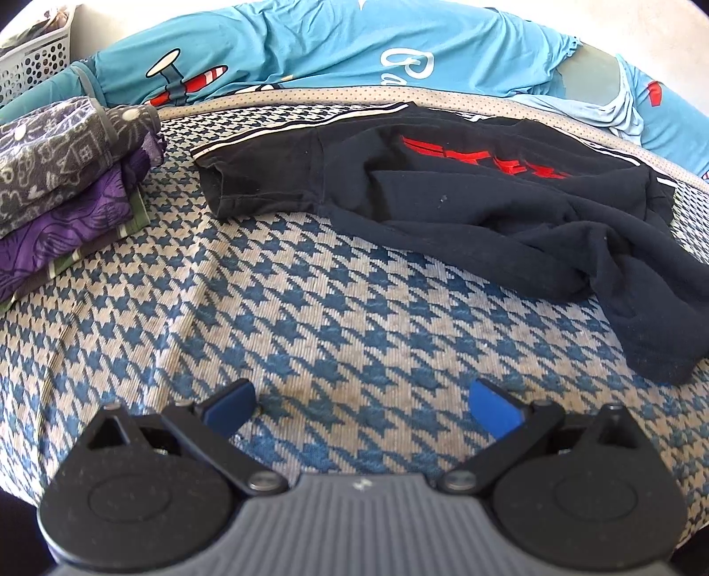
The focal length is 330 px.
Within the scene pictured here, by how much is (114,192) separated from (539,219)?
306 millimetres

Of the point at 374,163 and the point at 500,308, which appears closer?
the point at 500,308

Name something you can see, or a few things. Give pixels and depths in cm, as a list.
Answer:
- black shirt [487, 208]: 19.4 cm
- bed [309, 310]: 18.2 cm

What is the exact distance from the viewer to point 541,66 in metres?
0.336

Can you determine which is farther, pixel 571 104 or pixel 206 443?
pixel 571 104

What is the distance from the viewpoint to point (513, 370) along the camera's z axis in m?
0.160

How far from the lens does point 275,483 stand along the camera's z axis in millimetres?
60

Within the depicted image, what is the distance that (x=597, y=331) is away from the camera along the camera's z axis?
177 mm

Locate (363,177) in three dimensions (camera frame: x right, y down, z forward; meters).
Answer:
(0.001, -0.093, 0.226)

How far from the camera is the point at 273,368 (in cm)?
15.8

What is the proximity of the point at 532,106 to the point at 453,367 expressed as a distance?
0.439 meters

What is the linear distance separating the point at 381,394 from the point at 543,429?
0.087m

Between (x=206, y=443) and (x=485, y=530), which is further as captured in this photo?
(x=206, y=443)

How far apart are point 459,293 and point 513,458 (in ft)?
0.449

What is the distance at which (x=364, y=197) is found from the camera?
0.708 ft

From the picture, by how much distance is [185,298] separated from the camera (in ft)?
0.575

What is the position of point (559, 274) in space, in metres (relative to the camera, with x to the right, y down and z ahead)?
(0.119, -0.019, 0.175)

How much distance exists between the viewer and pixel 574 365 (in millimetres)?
161
